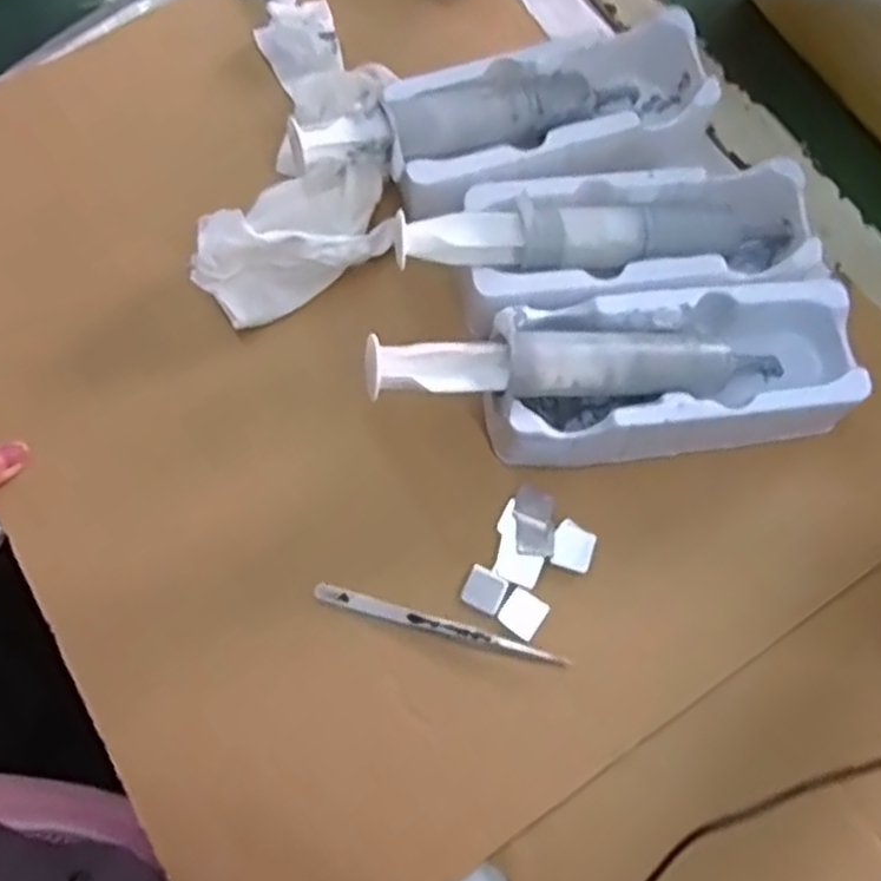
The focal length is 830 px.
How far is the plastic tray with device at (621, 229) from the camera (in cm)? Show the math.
Edges: (406, 243), (796, 169)
Physical size parallel to the image plane ≈ 21.3 cm
Size in pixels = √((796 - 406)² + (243 - 169)²) = 397 px
Depth = focal length · physical size / size in pixels = 830 · 21.3 / 397 = 44.5 cm
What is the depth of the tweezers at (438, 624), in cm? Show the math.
Edges: (313, 593), (565, 664)
Physical size parallel to the image plane ≈ 13.1 cm
Size in pixels = √((565 - 313)² + (664 - 593)²) = 262 px
Depth = focal length · physical size / size in pixels = 830 · 13.1 / 262 = 41.5 cm
